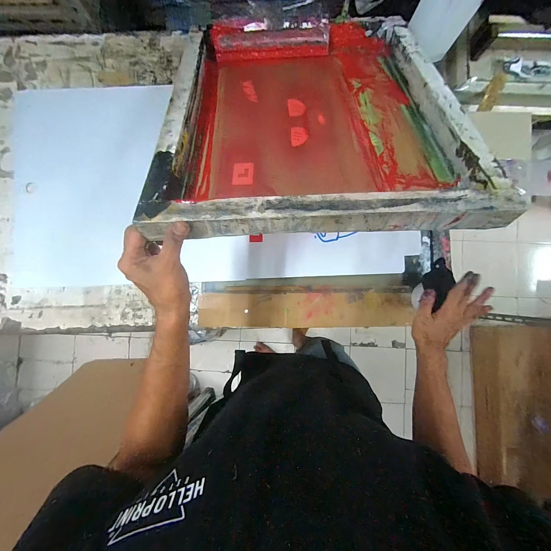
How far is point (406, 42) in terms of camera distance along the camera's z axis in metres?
0.473

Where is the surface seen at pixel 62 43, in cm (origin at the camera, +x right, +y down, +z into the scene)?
(-50.1, -54.7, 58.6)

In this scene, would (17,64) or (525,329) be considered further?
(525,329)

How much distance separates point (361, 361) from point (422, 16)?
4.329 feet

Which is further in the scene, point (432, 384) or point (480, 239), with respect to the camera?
point (480, 239)

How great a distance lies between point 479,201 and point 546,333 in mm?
1407

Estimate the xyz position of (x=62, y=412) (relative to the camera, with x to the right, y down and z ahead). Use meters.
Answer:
(-0.930, 0.598, 1.085)

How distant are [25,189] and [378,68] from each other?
2.719 feet

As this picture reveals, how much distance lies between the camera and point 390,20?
0.526m

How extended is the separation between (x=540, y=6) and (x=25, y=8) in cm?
108.6

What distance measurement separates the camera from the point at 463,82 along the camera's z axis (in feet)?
1.915

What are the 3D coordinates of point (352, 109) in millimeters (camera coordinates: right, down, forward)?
(136, -294, 440)

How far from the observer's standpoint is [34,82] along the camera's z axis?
580 millimetres

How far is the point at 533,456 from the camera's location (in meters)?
1.235

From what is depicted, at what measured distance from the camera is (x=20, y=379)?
1.309 metres

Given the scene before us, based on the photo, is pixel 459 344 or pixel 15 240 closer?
pixel 15 240

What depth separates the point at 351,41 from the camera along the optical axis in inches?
21.15

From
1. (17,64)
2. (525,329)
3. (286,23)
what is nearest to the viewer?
(286,23)

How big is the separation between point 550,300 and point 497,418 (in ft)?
2.199

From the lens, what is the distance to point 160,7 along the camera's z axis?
0.685 meters

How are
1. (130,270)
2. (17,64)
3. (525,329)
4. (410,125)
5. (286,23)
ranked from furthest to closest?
(525,329), (17,64), (286,23), (410,125), (130,270)

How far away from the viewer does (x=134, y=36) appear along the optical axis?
578mm

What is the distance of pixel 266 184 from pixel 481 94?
635mm
